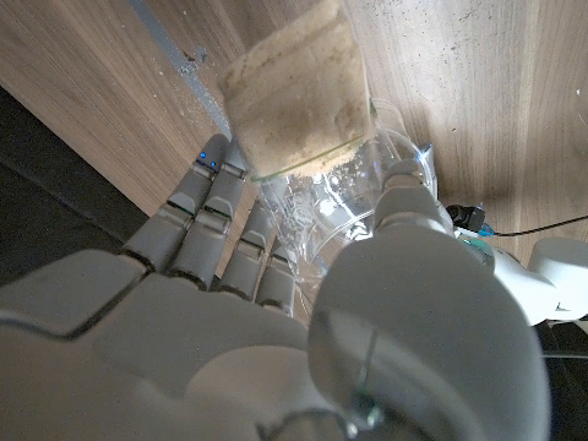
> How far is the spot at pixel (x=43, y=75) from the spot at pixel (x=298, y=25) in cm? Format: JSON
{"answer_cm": 46.2}
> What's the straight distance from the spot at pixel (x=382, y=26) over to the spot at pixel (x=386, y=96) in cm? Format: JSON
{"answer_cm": 7.2}
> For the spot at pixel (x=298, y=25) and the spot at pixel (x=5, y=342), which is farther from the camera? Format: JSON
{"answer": "spot at pixel (x=298, y=25)"}
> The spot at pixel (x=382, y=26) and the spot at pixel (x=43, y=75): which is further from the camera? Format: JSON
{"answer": "spot at pixel (x=43, y=75)"}
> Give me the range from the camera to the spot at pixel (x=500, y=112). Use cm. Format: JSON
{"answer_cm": 37.0}
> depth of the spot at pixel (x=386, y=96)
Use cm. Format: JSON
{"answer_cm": 35.9}
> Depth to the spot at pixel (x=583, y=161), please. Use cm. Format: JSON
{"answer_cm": 41.2}
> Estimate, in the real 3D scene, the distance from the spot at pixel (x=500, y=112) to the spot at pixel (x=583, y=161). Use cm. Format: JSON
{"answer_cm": 14.6}
